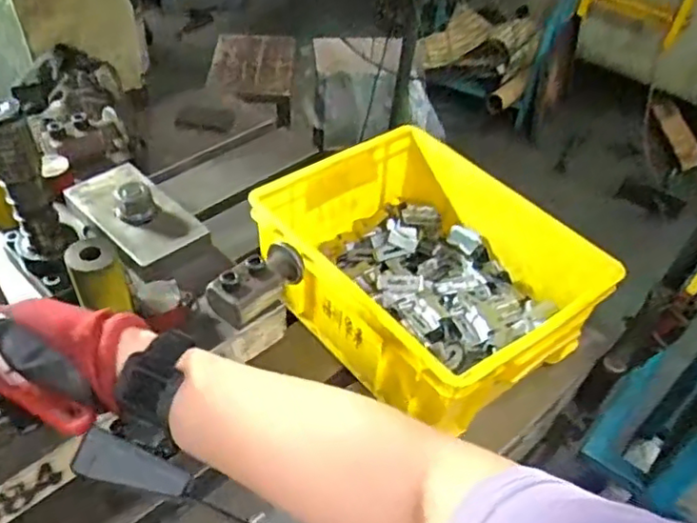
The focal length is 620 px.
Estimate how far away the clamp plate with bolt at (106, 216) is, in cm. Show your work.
Edges: (90, 177), (186, 263)
True size: about 13.1 cm
Size in pixels = sqrt((186 - 90)^2 + (263 - 177)^2) = 129 px
Distance from the camera = focal length * true size / size in pixels = 620 * 13.1 / 129 = 63.0 cm
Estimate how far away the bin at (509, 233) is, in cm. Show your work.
Edges: (278, 178), (554, 364)
True size: about 38.2 cm
Size in pixels = sqrt((554 - 278)^2 + (364 - 178)^2) = 333 px
Distance from the camera = focal length * true size / size in pixels = 620 * 38.2 / 333 = 71.1 cm
